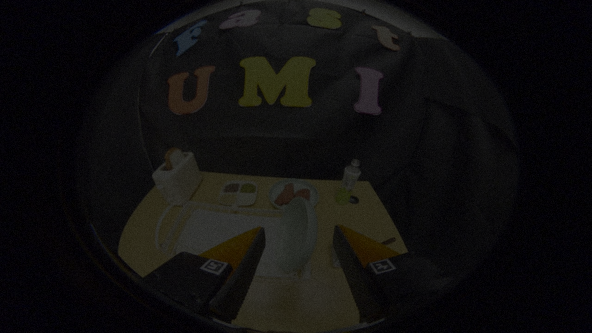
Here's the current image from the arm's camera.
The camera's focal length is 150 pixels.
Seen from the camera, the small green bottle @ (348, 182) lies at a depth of 51.1 cm.
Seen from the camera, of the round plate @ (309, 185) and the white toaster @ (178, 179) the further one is the round plate.
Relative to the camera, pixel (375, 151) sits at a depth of 74.8 cm.
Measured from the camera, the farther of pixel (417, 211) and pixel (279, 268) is pixel (417, 211).
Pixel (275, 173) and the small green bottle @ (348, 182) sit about 42.5 cm from each other.
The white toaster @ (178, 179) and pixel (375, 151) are 94.3 cm apart.
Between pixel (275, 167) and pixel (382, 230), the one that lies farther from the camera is pixel (275, 167).
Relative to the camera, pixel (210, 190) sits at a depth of 56.5 cm.
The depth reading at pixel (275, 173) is 80.4 cm.
